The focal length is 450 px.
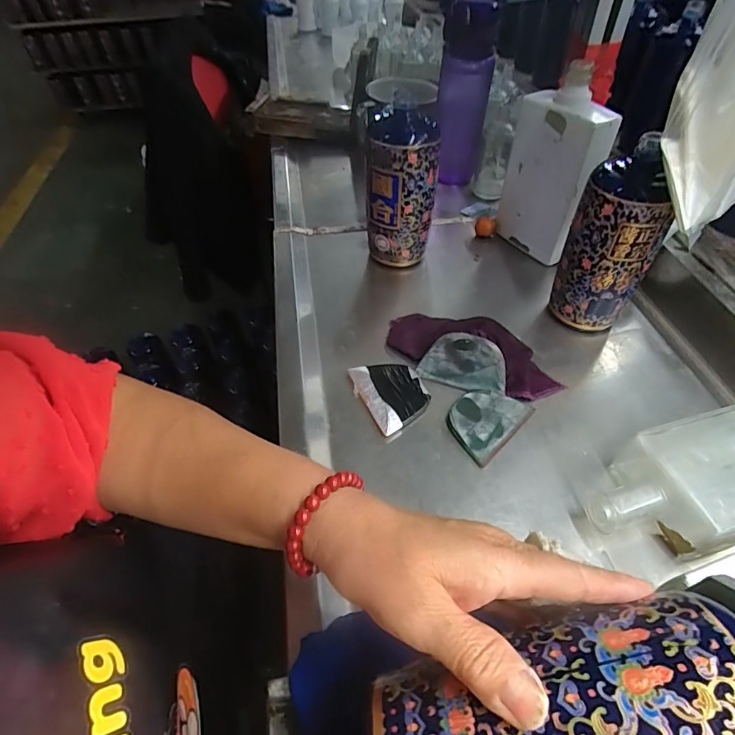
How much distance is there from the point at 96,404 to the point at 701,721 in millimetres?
320

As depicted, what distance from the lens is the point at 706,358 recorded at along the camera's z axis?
49.0 centimetres

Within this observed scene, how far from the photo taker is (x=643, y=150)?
15.73 inches

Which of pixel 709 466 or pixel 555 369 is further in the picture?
pixel 555 369

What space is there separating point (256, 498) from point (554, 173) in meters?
0.501

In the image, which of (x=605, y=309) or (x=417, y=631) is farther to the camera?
(x=605, y=309)

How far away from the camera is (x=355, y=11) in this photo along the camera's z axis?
1324mm

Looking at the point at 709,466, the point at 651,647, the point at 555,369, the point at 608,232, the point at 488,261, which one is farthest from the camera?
the point at 488,261

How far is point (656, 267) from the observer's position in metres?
0.554

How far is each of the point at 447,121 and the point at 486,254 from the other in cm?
25.1

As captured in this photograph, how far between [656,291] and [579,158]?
0.195 m

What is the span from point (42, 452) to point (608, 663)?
0.919 feet

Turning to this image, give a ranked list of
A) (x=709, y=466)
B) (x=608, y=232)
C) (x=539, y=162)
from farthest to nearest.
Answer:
(x=539, y=162) → (x=608, y=232) → (x=709, y=466)

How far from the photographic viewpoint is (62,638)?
0.184 meters

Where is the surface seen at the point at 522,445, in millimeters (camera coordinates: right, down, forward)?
(139, 71, 399)

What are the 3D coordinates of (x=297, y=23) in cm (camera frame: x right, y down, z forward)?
(-21.3, -105.7, 143.8)

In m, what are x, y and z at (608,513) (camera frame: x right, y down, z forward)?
(0.175, 0.107, 0.321)

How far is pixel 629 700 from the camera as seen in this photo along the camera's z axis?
16.1 cm

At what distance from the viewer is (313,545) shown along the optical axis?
21.1cm

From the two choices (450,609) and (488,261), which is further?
(488,261)

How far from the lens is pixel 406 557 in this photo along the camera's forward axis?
18.7cm

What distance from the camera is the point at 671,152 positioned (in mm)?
355

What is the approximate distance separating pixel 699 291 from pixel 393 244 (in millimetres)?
355
